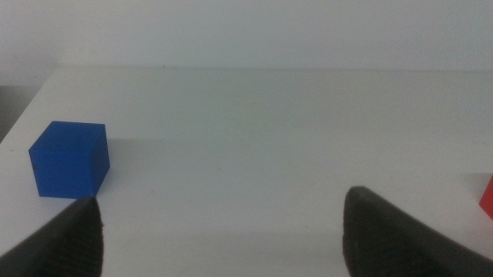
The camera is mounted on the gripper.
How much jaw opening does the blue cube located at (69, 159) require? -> To grasp the blue cube located at (69, 159), the gripper must open about 0.070 m.
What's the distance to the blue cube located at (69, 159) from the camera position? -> Seen from the camera, the blue cube located at (69, 159) lies at a depth of 0.343 m.
